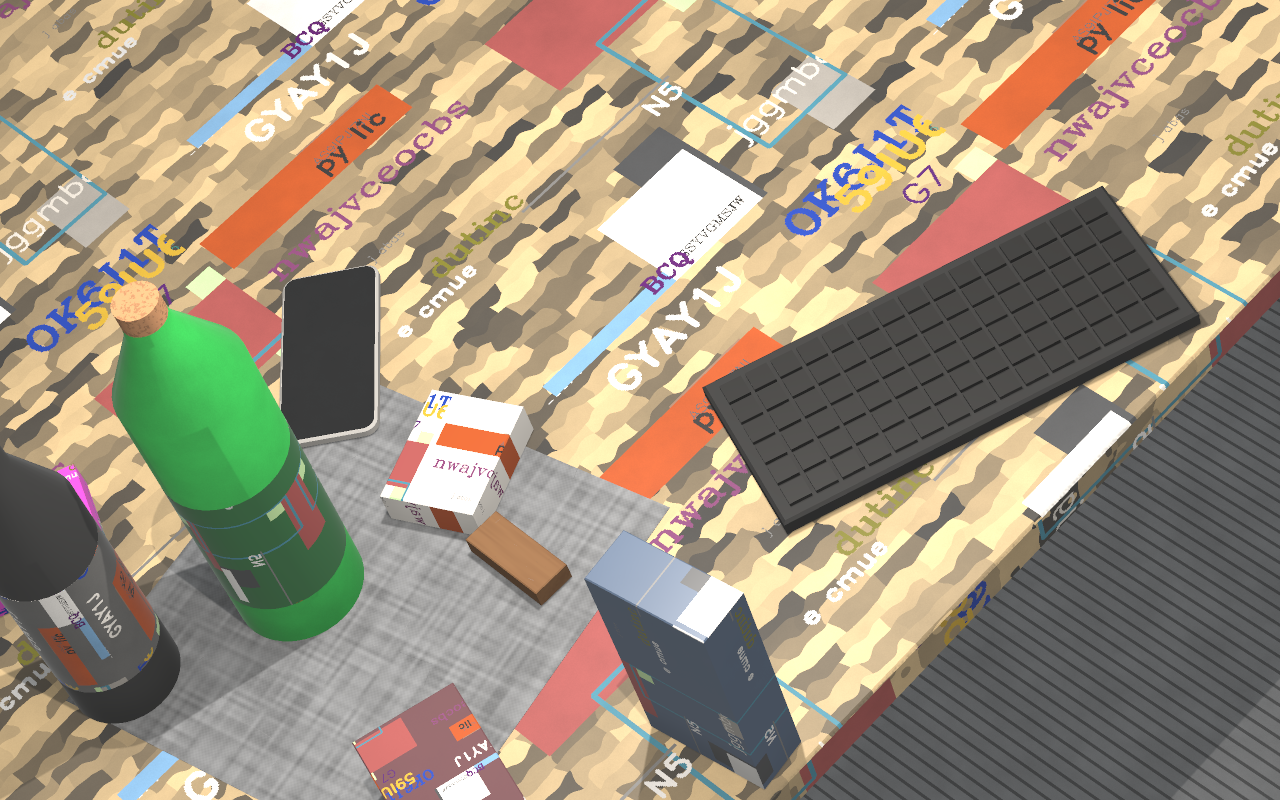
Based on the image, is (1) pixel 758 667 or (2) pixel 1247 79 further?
(2) pixel 1247 79

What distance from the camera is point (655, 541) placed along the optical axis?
210.3 cm

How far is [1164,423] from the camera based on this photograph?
2.92 m

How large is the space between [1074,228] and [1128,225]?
35mm

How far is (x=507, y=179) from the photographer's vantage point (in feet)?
7.61

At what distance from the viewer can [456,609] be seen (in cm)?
210.8

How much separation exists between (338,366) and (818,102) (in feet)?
1.27

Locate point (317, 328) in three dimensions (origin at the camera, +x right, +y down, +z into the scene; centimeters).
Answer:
(-22.5, -5.0, 226.6)

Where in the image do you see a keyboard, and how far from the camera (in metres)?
(948, 358), 2.113 metres

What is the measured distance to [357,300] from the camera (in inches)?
89.48

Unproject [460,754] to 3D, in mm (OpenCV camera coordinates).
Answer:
(-108, 214, 1963)

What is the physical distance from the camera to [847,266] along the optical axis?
7.215ft

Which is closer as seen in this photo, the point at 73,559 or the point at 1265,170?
the point at 73,559

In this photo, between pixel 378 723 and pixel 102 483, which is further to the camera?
pixel 102 483

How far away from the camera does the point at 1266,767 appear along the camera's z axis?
2.69 metres

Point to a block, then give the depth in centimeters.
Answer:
(518, 558), 210.1 centimeters

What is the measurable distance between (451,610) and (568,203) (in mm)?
338

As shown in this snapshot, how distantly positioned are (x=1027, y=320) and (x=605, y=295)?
301mm

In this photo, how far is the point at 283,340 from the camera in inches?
89.26
